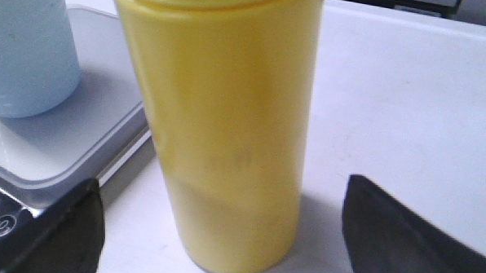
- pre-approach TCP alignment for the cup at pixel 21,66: left: 10.4 cm, then up: 1.5 cm
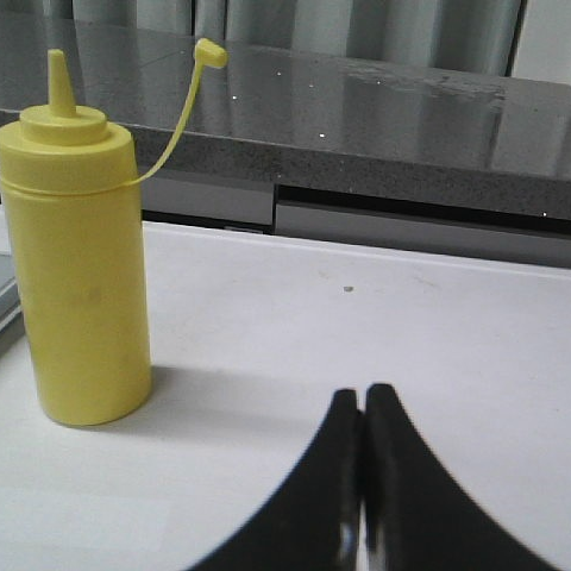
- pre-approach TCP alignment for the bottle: left: 13.9 cm, then up: 2.3 cm
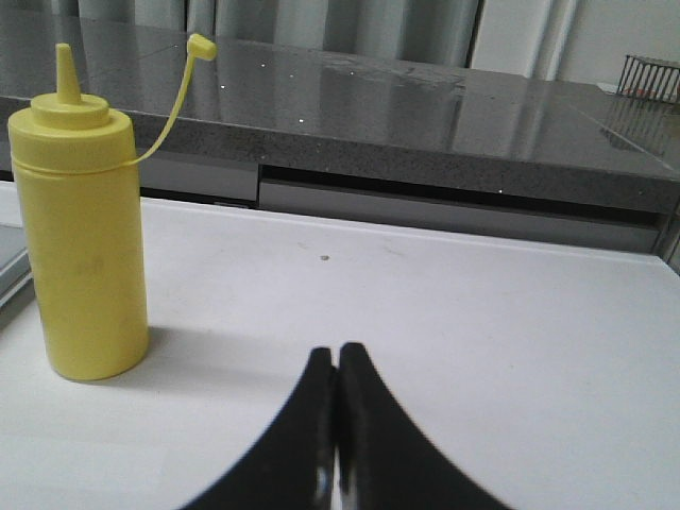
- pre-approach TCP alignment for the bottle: left: 13.8 cm, then up: 1.9 cm
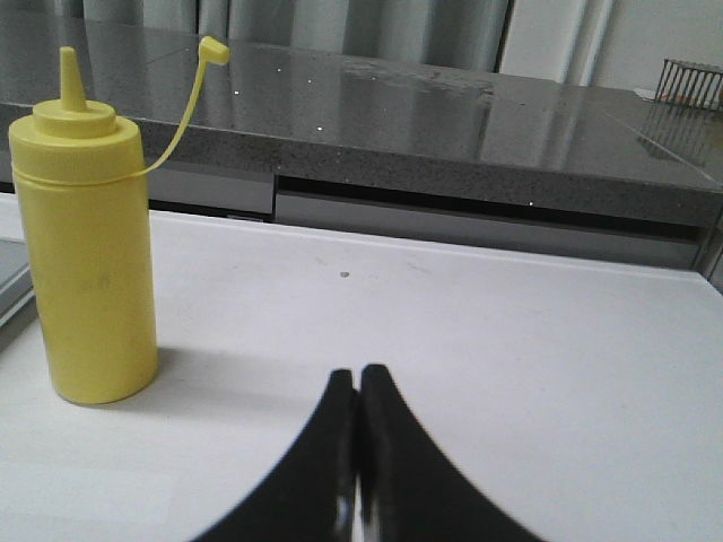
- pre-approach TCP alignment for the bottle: left: 13.9 cm, then up: 1.3 cm
